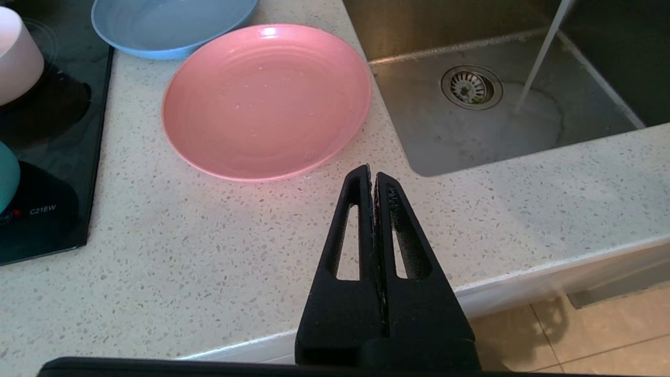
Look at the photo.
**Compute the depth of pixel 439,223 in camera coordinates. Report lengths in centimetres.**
28.7

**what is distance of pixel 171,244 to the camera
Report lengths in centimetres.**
29.1

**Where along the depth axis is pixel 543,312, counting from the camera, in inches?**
38.0

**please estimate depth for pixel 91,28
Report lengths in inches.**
17.5

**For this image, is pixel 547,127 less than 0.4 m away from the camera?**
No

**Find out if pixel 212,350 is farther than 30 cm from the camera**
No

